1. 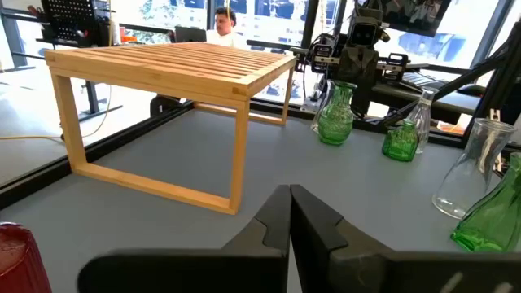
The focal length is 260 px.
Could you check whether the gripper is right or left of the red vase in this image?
right
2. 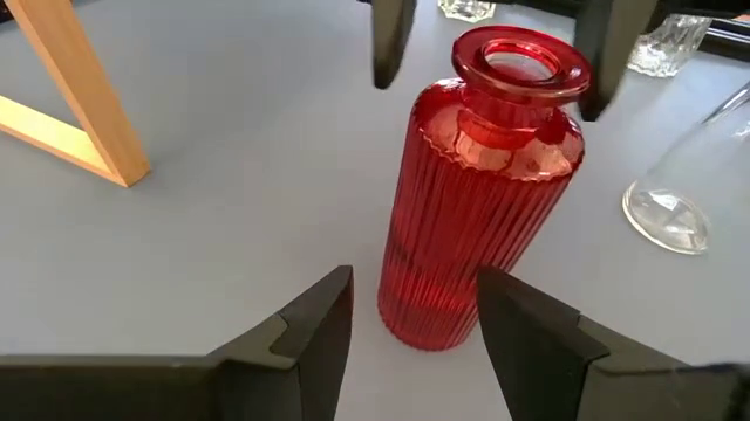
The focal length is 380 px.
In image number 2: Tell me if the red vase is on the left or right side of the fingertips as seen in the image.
right
